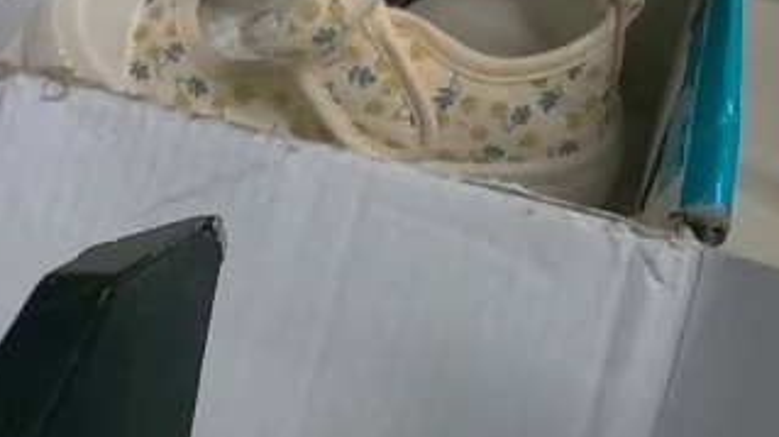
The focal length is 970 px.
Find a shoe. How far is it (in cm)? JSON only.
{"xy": [487, 81], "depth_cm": 21.6}
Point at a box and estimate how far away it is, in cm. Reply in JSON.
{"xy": [499, 411], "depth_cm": 13.8}
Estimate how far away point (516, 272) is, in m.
0.14
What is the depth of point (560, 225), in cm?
13.7
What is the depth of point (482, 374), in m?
0.14
